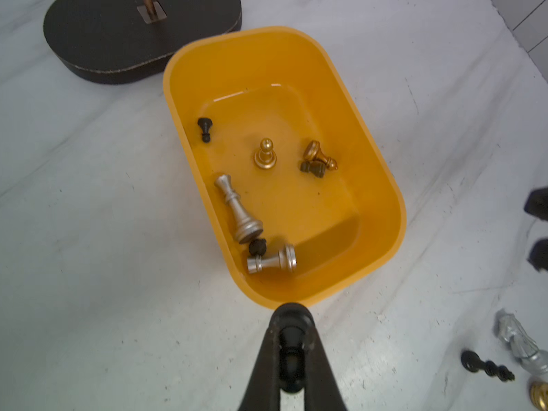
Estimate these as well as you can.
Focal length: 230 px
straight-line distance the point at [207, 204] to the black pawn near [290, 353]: 12.2 centimeters
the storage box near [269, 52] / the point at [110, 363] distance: 31.5 centimeters
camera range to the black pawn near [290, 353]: 8.4 centimeters
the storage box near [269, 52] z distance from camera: 25.4 centimeters
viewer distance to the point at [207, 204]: 17.9 centimeters
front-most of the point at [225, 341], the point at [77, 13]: the point at [225, 341]
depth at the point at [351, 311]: 23.6 centimeters
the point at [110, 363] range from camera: 20.2 centimeters
